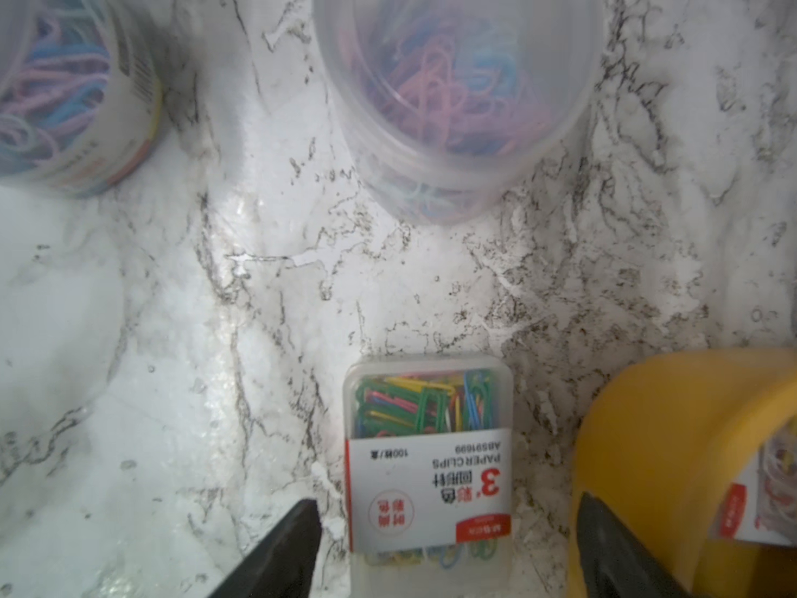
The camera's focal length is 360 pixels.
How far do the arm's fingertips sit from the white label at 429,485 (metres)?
about 0.015 metres

